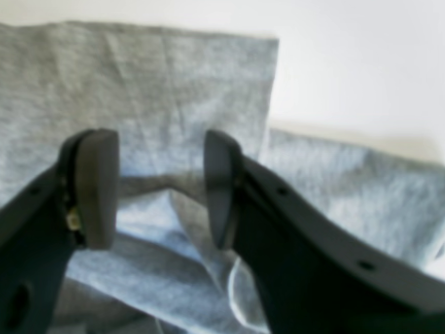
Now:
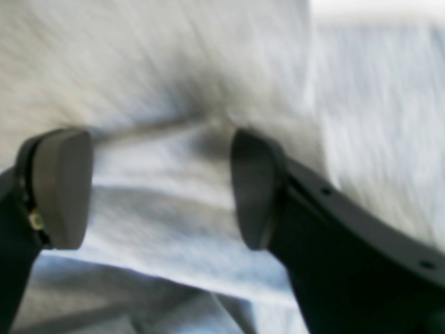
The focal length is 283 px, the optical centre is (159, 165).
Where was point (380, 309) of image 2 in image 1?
on the gripper
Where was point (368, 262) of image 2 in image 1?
on the gripper
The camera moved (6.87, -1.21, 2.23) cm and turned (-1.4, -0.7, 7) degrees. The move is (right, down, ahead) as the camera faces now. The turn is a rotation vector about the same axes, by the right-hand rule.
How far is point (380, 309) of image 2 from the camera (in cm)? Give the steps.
Same point in image 1: it moves with the camera, so can't triangulate
Estimated depth ≈ 5.4 cm
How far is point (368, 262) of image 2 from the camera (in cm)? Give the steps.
Same point in image 1: it moves with the camera, so can't triangulate
Estimated depth ≈ 5.6 cm
